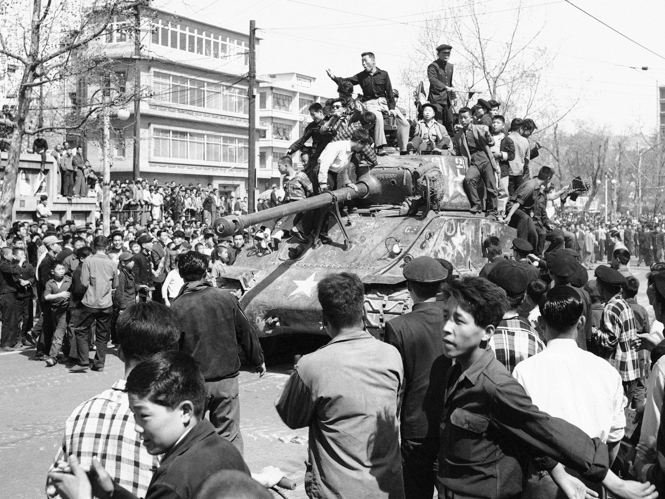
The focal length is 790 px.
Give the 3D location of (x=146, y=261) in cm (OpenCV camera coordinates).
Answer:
(-334, 22, 1423)

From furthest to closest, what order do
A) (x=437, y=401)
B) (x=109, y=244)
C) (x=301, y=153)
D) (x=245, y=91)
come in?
(x=245, y=91) > (x=109, y=244) > (x=301, y=153) > (x=437, y=401)

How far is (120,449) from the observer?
336 centimetres

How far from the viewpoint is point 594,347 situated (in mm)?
6398

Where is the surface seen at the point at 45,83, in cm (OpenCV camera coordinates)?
(-795, -459, 2201)

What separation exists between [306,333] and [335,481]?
7050mm

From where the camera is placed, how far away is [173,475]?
2615 millimetres

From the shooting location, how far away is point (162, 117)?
4747 centimetres

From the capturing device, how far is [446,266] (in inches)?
209

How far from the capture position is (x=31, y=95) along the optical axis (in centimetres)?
2238

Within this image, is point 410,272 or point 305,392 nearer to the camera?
point 305,392

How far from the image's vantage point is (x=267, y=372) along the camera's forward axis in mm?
11107

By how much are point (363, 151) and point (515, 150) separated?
3206 mm

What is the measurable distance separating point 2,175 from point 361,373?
2136 centimetres

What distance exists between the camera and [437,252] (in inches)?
406

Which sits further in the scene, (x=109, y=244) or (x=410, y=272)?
(x=109, y=244)

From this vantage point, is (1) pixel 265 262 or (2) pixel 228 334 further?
(1) pixel 265 262

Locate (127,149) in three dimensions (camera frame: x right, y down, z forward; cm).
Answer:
(-1268, -623, 4921)

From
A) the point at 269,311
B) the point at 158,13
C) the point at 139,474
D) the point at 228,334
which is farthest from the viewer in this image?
the point at 158,13

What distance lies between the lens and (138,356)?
3713mm

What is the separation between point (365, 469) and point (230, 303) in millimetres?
2454

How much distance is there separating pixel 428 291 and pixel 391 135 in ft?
27.7

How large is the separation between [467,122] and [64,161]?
15.0 metres
